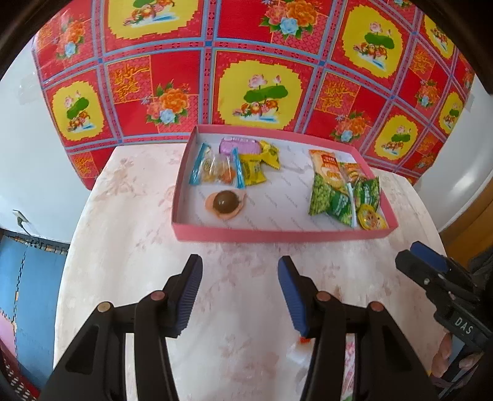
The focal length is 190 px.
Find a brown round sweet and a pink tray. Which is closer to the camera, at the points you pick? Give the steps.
Brown round sweet: pixel (226, 201), depth: about 19.8 cm
Pink tray: pixel (189, 227), depth: about 16.0 cm
Depths: 16.0 < 19.8
Closer: pink tray
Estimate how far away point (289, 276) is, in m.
0.094
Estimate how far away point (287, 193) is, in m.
0.233
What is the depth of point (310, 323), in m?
0.062
